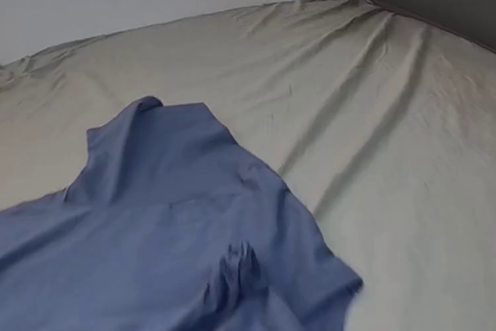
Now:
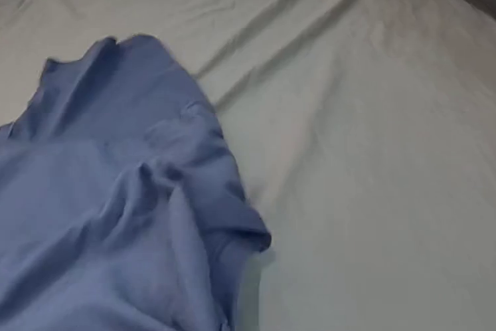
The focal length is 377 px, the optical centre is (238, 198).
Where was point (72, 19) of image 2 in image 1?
[112, 106]
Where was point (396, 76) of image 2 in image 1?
[487, 173]
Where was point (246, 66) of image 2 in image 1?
[325, 171]
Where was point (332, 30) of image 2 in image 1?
[406, 119]
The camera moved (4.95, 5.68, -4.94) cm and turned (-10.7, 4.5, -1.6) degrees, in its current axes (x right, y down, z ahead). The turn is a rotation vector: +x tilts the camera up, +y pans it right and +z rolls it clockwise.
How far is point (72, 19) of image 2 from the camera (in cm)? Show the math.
In image 1: (112, 106)
Lens distortion: too large to triangulate
Depth: about 57.4 cm
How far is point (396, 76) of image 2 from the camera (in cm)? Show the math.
In image 1: (487, 173)
Lens distortion: too large to triangulate
Depth: about 38.9 cm
